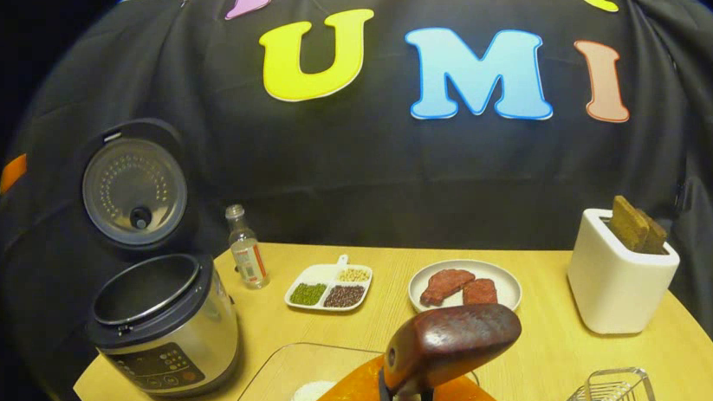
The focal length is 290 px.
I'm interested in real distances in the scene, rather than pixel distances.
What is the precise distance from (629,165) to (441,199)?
0.631 m

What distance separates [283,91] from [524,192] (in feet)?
2.396

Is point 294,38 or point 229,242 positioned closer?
point 229,242

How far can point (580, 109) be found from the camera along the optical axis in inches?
21.96

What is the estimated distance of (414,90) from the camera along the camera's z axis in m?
0.665

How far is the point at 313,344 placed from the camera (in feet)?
1.234

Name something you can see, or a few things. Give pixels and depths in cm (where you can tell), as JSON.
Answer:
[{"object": "light wooden table", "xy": [631, 356]}, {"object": "rice cooker", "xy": [154, 313]}, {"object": "white rectangular holder", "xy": [618, 282], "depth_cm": 23.2}, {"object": "dark reddish-brown wooden spoon", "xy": [450, 343], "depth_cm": 6.0}, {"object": "worktop", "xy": [528, 356], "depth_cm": 27.2}]

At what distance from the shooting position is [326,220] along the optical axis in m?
0.808

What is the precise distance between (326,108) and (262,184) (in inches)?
12.53

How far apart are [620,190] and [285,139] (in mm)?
1024

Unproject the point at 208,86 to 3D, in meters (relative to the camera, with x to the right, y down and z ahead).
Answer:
(-0.539, -0.471, 0.806)

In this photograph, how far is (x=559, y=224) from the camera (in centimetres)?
64.6

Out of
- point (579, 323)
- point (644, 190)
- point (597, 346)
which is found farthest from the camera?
point (644, 190)

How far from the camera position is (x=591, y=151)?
57.5cm

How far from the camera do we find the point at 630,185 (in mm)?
551

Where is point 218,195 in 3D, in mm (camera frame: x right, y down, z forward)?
(-479, -36, 885)

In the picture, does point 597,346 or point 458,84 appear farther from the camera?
point 458,84

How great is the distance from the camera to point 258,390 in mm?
279
